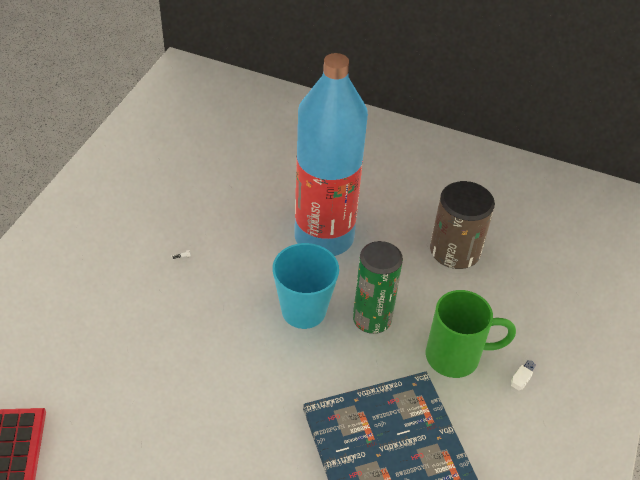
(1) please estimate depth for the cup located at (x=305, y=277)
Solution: around 116.5 cm
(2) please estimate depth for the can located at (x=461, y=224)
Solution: around 115.6 cm
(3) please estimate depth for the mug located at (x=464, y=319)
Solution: around 112.4 cm
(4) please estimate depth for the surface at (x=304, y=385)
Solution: around 109.2 cm
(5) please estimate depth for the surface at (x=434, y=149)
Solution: around 139.3 cm
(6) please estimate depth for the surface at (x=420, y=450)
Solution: around 102.3 cm
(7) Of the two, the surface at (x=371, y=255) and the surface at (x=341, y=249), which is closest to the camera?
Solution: the surface at (x=371, y=255)
